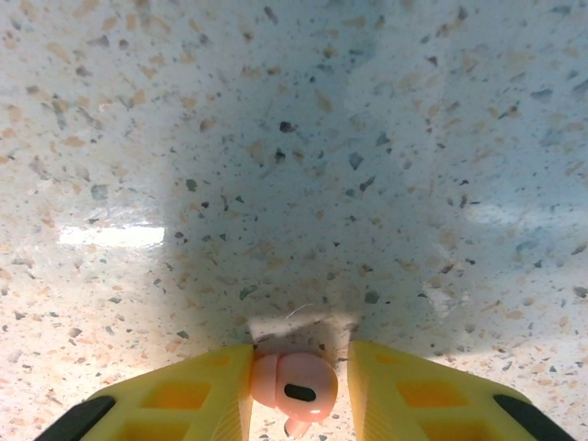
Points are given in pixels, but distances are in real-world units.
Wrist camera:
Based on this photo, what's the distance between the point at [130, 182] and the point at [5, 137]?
2.2 centimetres
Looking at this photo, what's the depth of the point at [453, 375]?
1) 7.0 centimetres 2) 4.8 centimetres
1)
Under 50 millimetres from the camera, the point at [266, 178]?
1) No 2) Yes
1)
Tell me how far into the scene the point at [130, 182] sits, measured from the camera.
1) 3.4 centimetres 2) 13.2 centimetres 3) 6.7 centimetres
3)
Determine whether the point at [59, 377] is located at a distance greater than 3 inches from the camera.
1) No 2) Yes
2)
